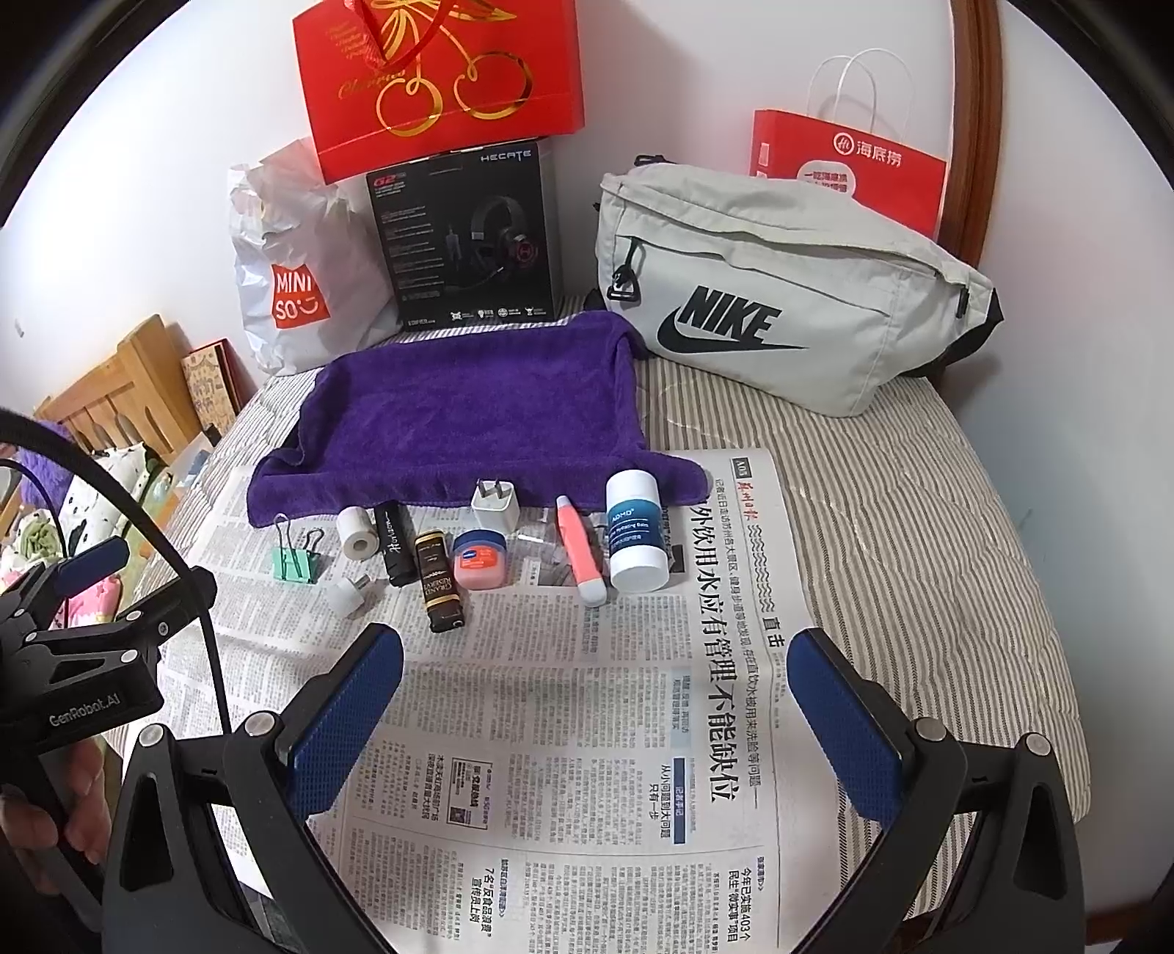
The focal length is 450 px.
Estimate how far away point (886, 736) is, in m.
0.061
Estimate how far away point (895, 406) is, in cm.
40.5
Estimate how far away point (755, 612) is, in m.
0.266
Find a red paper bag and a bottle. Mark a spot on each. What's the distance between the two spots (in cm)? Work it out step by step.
Red paper bag: at (850, 161), depth ~ 32.9 cm
Bottle: at (635, 532), depth ~ 27.3 cm
Difference in the image plane ~ 46.4 cm
Depth difference = 32.9 - 27.3 = 5.6 cm
Distance = sqrt(difference in the image plane**2 + depth difference**2) = sqrt(46.4**2 + 5.6**2) = 46.7 cm
